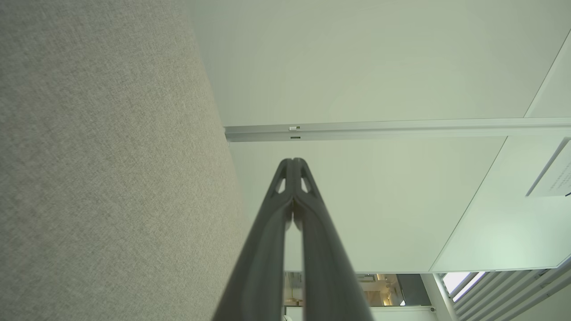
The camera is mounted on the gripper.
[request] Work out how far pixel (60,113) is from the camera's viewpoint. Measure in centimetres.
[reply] 12.9 centimetres
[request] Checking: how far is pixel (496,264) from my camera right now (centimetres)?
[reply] 108.4 centimetres
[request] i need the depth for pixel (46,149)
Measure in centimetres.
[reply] 12.1 centimetres
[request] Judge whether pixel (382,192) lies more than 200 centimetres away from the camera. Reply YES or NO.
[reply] NO
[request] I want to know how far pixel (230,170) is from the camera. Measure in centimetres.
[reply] 44.9 centimetres
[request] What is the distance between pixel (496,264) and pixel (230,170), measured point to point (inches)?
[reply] 58.5 inches
